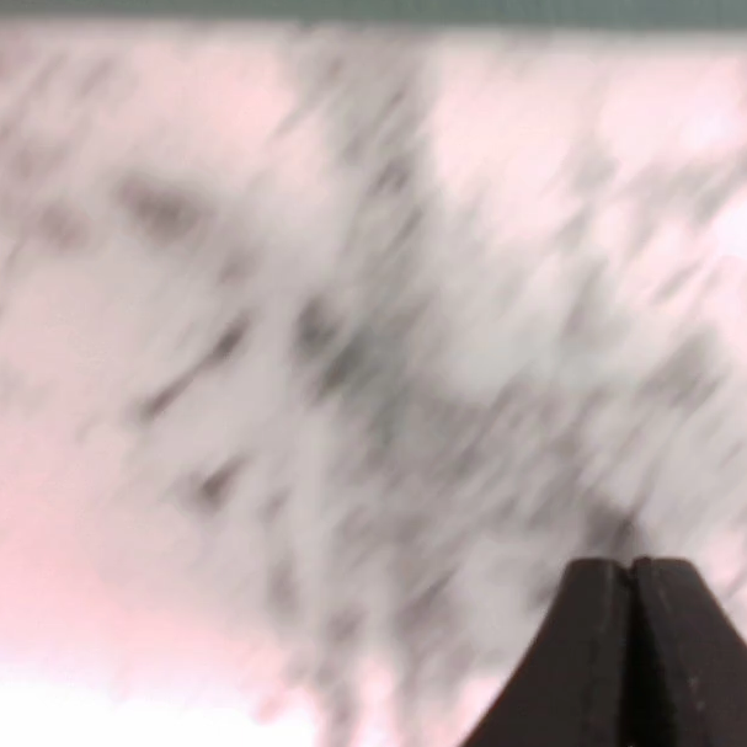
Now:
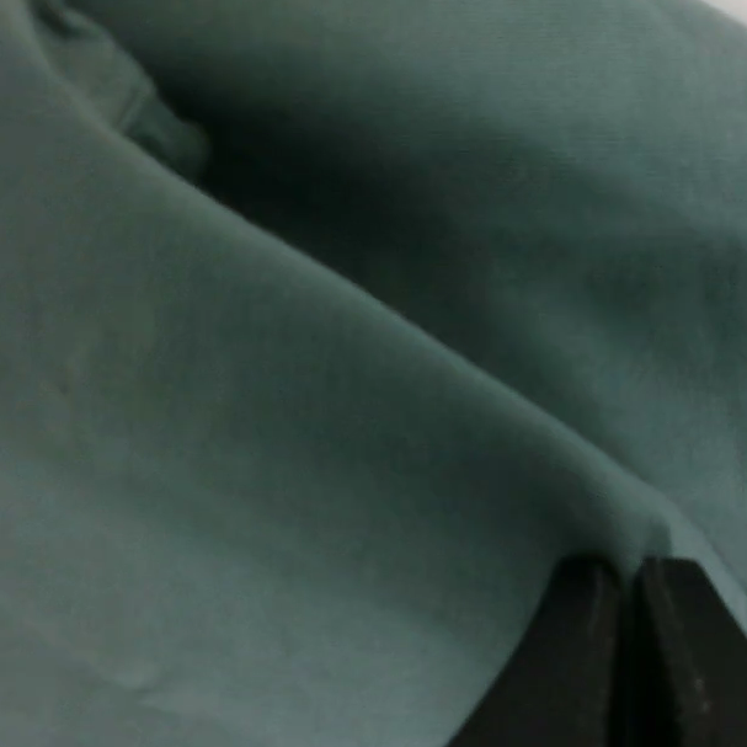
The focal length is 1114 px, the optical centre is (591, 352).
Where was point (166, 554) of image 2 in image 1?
out of view
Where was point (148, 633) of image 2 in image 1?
out of view
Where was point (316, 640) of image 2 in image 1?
out of view
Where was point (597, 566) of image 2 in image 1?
on the gripper
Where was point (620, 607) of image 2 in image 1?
on the gripper
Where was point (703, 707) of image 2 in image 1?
on the gripper
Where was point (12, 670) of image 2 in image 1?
out of view
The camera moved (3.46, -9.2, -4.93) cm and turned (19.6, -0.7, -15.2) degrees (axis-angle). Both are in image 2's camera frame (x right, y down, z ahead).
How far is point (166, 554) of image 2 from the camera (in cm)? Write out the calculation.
In image 1: out of view, so can't triangulate
Depth ≈ 16.0 cm
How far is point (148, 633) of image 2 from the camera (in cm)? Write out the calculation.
In image 1: out of view, so can't triangulate
Depth ≈ 16.3 cm
